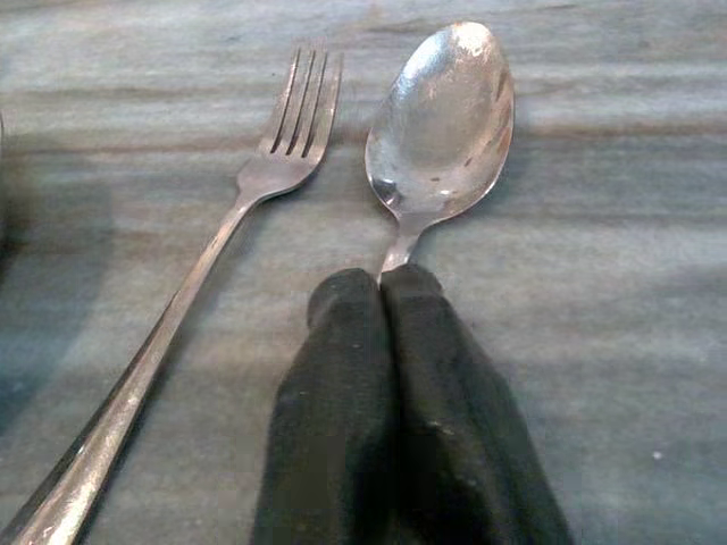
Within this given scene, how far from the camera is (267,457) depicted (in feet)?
0.215

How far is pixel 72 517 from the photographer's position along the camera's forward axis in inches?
3.16

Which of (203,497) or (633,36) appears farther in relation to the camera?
(633,36)

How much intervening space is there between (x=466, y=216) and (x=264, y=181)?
0.185ft

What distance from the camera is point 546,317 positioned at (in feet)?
0.314

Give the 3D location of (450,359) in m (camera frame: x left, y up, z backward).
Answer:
(-0.014, -0.015, -0.074)

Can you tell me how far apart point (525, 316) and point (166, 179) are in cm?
10.6

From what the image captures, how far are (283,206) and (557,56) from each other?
0.343 ft

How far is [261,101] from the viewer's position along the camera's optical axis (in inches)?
6.04

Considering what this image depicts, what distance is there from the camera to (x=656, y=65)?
143mm

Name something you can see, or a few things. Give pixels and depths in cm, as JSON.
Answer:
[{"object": "spoon bowl", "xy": [443, 114], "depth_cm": 12.6}]

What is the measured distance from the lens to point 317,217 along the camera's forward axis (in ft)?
0.391

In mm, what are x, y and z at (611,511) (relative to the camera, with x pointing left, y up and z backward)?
(-40, -40, -74)

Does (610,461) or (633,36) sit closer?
(610,461)

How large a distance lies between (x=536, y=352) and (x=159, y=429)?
0.249 feet

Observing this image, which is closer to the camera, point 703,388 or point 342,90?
point 703,388

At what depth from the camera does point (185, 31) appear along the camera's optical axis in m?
0.190

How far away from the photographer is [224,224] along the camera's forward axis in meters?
0.120
